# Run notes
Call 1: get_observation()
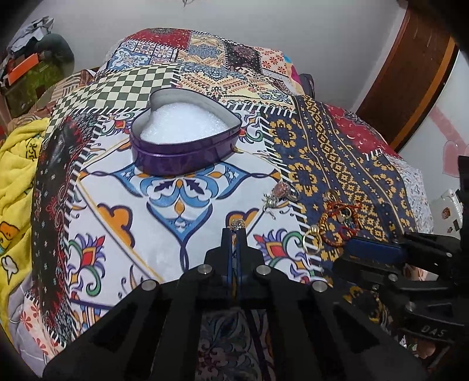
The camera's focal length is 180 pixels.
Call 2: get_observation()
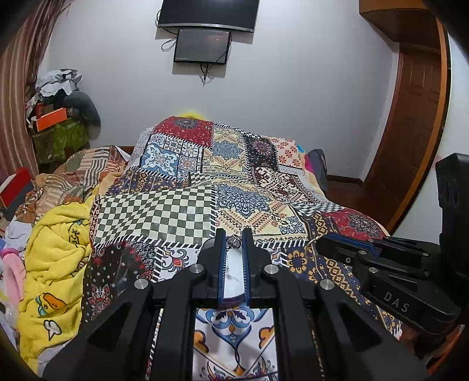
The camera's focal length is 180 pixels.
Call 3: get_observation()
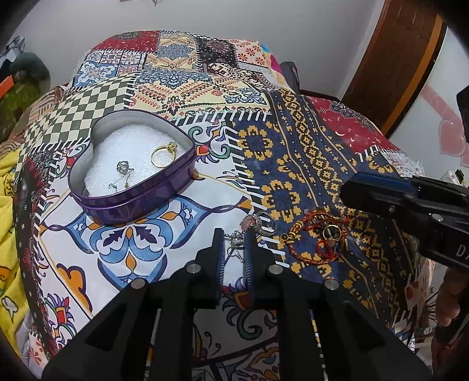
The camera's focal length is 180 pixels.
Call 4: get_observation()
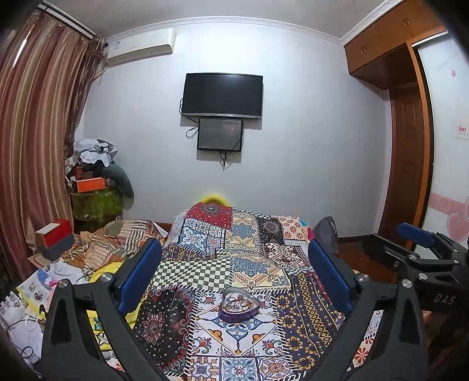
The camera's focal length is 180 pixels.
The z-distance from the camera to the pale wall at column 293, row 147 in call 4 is 163.8 cm.
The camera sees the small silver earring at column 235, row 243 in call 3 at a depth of 12.5 cm.
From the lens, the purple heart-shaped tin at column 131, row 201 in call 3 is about 10.4 cm away.
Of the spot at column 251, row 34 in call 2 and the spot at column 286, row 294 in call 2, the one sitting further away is the spot at column 251, row 34 in call 2.
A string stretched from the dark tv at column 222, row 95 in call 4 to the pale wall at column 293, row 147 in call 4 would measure 82.4 cm.
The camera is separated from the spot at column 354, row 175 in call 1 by 20.4 cm.
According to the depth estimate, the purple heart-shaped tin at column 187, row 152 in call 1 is 13.1 cm from the camera.
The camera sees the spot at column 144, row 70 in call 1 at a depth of 20.5 cm.
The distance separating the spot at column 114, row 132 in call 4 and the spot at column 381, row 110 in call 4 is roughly 316.2 cm.
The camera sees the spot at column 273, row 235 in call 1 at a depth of 13.4 cm.
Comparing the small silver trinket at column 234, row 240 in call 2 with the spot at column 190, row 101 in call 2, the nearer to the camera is the small silver trinket at column 234, row 240 in call 2.
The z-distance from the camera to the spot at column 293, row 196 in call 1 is 16.4 cm.
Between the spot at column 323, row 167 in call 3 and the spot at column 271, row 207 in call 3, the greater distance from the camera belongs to the spot at column 323, row 167 in call 3.
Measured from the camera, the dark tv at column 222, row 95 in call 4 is 146.9 cm away.
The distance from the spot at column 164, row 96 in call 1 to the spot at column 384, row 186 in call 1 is 28.3 cm.
